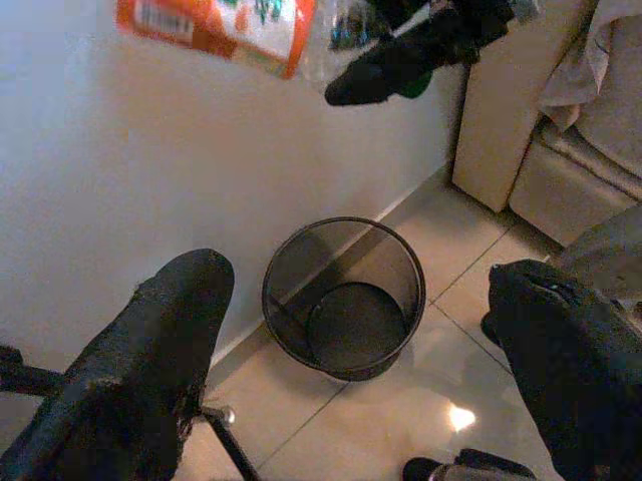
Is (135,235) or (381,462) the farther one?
(381,462)

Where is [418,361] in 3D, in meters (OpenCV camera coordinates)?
(0.193, 0.239, 0.831)

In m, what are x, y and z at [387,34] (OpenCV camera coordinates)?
(0.036, -0.117, 0.231)

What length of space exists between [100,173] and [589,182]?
73.7 cm

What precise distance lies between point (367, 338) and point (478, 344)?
0.227 metres

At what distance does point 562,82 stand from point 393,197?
1.239ft

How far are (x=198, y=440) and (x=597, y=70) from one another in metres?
0.878

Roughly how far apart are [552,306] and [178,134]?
1.338 feet

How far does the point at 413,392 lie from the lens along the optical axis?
810mm

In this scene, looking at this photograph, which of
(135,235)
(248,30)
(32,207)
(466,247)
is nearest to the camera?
(248,30)

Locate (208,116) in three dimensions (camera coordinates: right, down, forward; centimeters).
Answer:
(-11.8, -13.0, 42.5)

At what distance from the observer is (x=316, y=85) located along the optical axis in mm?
239

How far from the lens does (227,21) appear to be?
0.642ft

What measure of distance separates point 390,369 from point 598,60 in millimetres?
617

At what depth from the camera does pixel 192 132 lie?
16.76 inches

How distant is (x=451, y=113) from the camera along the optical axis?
80.2 cm

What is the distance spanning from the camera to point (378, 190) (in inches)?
32.46

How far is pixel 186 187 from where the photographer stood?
47.1cm

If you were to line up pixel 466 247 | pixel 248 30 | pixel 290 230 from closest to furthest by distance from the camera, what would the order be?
pixel 248 30
pixel 290 230
pixel 466 247

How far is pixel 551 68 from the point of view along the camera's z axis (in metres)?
0.573

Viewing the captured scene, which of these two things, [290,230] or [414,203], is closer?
[290,230]

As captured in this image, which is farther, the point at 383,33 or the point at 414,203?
the point at 414,203

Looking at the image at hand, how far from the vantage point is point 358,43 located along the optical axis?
0.225 metres
